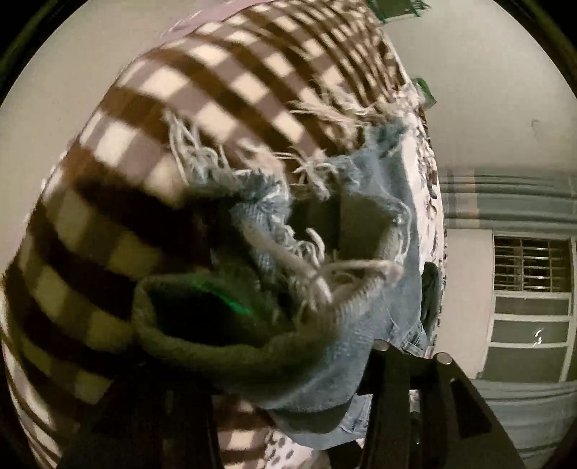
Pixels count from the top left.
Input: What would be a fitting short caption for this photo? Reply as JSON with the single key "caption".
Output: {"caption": "Frayed blue-grey cloth on a brown and cream checkered fabric"}
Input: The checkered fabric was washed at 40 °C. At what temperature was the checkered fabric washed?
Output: At 40 °C
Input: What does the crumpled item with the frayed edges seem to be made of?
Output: It seems to be made of woven fabric, possibly denim.
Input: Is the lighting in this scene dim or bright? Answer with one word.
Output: Dim
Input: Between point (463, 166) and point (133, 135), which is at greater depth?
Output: point (463, 166)
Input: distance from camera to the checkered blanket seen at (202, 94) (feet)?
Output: ~0.4 ft
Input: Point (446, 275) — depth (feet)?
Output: ~5.2 ft
